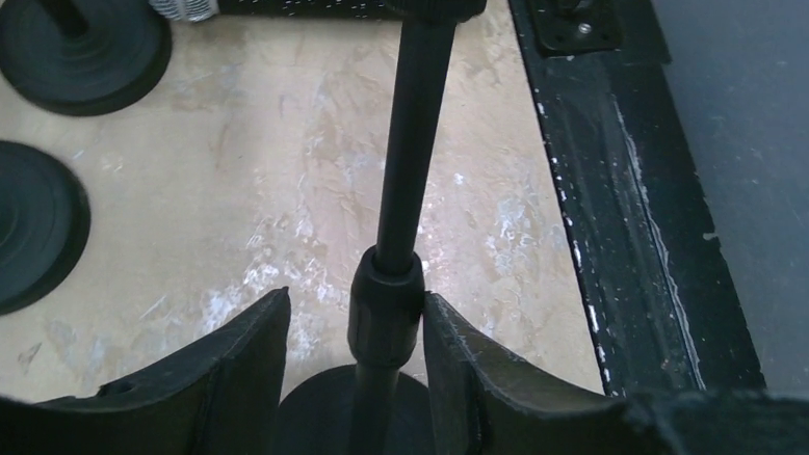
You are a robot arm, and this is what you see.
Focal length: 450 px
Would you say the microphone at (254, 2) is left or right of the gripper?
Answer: Left.
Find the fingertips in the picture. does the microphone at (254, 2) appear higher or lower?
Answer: Higher.
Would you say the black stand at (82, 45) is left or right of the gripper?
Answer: Left.
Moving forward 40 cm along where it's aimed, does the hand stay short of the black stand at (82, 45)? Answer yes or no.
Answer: No.
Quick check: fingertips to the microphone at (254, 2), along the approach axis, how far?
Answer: Roughly 0.241 m.
